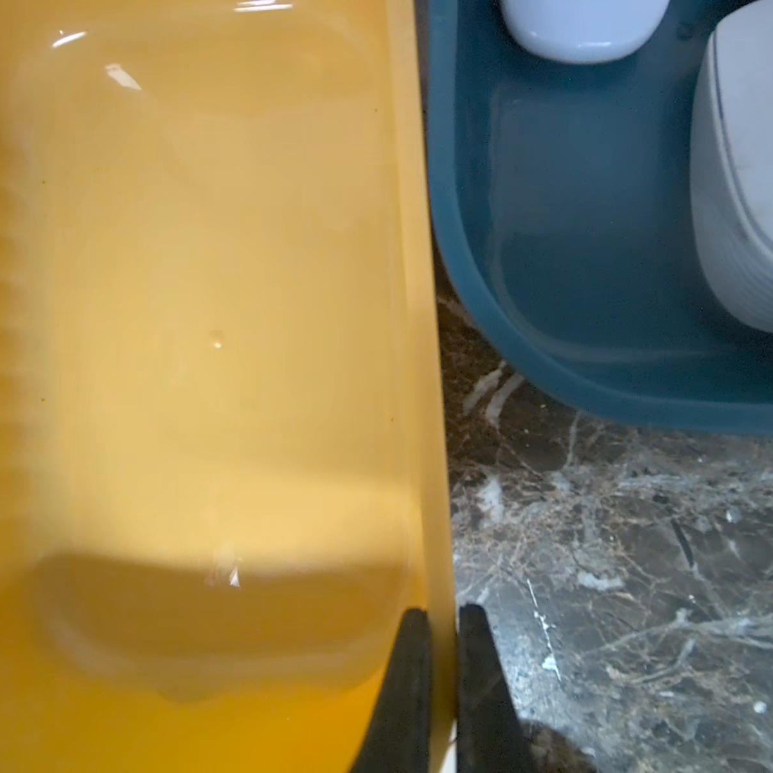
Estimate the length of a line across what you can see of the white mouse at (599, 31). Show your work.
True span ≈ 4.6 cm
Endpoints: (510, 31), (652, 31)
Apparent span = 652 − 510 = 142 px
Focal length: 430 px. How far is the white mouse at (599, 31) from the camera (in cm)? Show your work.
Depth = focal length × true span / apparent span = 430 × 4.6 / 142 = 13.9 cm
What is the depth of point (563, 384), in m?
0.09
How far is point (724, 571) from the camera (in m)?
0.15
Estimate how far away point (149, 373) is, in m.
0.15
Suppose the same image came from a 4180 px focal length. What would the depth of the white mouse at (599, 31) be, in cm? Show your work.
Depth = focal length × true span / apparent span = 4180 × 4.6 / 142 = 135.4 cm
